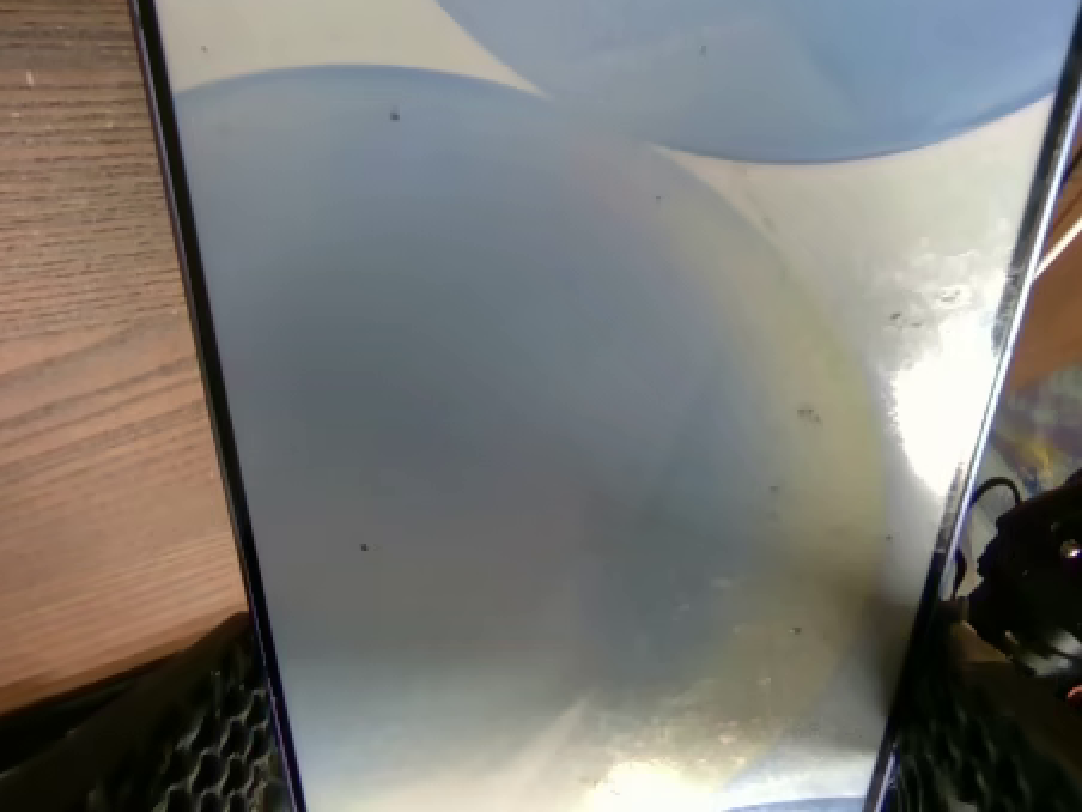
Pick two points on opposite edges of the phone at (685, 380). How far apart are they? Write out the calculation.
Actual span ≈ 7.7 cm
Edge pixels: (207, 380), (997, 380)
Apparent span = 997 − 207 = 790 px
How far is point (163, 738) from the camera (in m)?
0.07
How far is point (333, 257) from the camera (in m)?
0.07
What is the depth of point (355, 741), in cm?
9.5
